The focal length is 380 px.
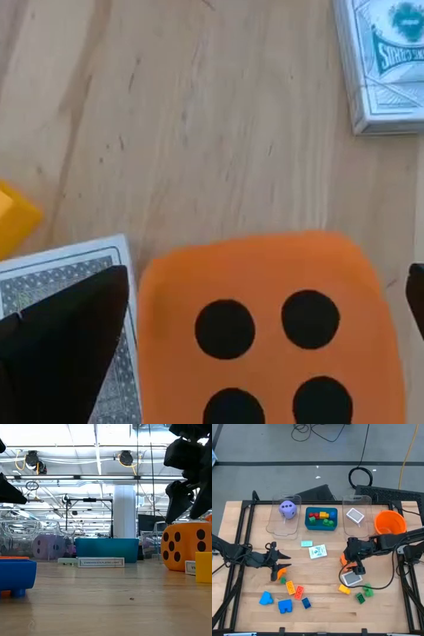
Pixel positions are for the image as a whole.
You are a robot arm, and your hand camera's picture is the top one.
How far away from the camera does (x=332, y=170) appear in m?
0.203

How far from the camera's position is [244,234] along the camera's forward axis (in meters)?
0.195

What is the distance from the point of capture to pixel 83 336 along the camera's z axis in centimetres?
8.1

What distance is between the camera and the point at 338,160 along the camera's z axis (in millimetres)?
204

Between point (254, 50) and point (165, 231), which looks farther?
point (254, 50)

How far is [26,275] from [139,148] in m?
0.084

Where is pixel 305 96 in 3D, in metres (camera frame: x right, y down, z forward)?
(0.053, -0.066, 0.213)

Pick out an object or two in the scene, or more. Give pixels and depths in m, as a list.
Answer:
- orange dotted die (271, 324): 0.108 m
- card deck (35, 284): 0.172 m

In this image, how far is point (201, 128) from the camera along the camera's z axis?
0.209 m

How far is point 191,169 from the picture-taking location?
204 millimetres

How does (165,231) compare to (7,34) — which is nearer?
(165,231)

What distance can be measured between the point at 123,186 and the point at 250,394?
130 millimetres

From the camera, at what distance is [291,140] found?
0.207m

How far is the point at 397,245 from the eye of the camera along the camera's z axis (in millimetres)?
193

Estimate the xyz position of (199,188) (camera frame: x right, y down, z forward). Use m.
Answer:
(-0.006, -0.013, 0.201)

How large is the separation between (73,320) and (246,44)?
0.193 m

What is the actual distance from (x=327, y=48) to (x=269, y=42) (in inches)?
1.37

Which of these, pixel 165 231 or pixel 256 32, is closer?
pixel 165 231
